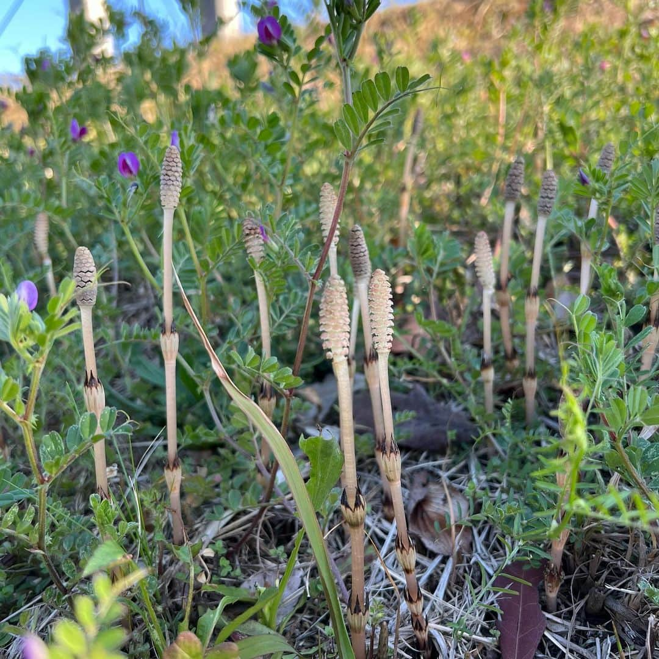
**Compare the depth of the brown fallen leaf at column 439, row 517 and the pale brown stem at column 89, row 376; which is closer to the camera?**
The pale brown stem

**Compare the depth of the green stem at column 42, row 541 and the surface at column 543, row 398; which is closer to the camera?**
The green stem at column 42, row 541

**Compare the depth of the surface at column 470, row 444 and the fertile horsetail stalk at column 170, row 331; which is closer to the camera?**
The fertile horsetail stalk at column 170, row 331

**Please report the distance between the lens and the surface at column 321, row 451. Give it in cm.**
35.9 cm

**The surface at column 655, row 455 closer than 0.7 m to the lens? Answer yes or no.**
Yes

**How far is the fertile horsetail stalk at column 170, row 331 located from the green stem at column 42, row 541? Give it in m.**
0.094 m

